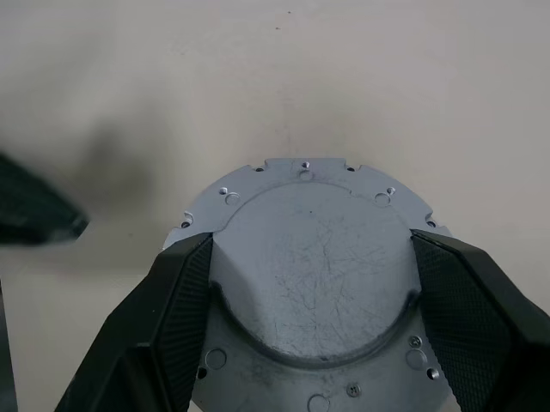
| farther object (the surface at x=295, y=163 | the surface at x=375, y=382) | The surface at x=295, y=163. |
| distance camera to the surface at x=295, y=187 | 10.6 cm. |
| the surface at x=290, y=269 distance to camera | 9.1 cm. |
